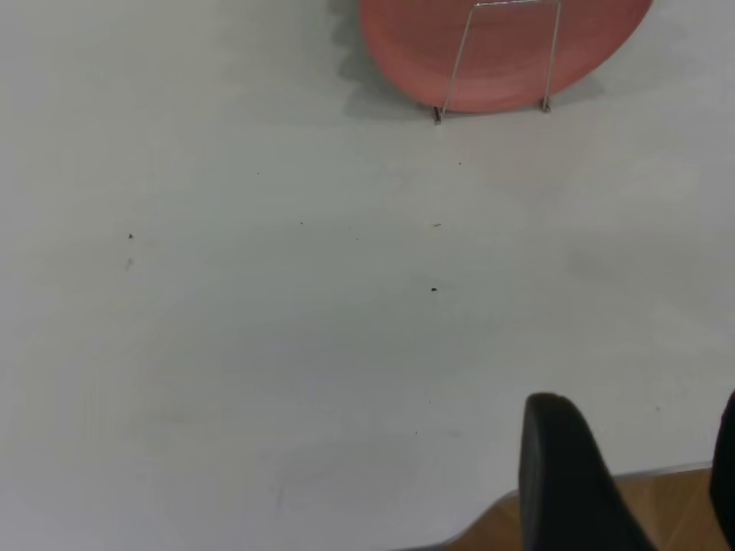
The point at (620, 247) appears at a camera distance of 48.5 cm.
The real-world distance between the point at (167, 278) and the point at (502, 235) is approximately 23.1 cm.
The depth of the point at (167, 278) is 47.5 cm.
The straight-line distance between the point at (188, 148) and the point at (38, 320) is 16.1 cm.
